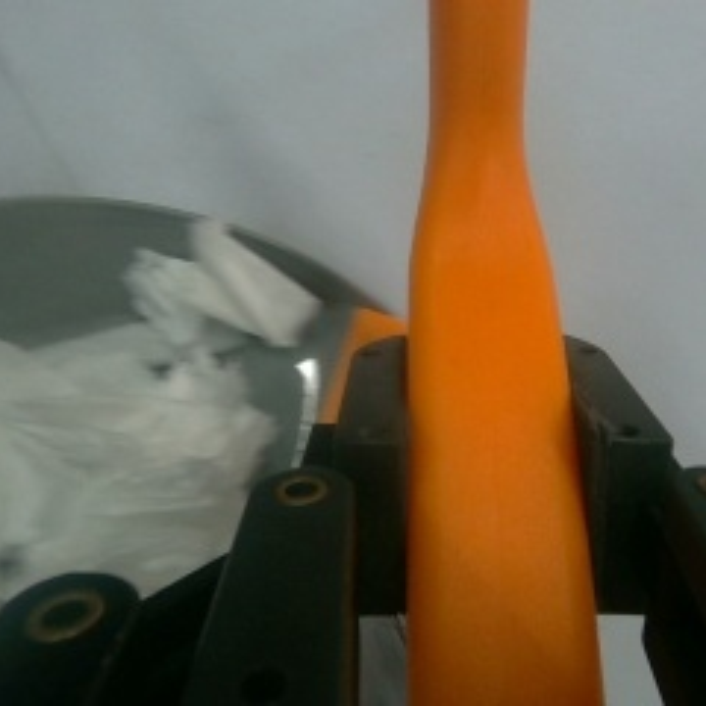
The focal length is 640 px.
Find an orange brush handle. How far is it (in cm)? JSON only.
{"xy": [501, 598], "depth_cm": 7.2}
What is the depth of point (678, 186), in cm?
20.0
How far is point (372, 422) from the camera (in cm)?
8.1
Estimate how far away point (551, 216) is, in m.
0.192
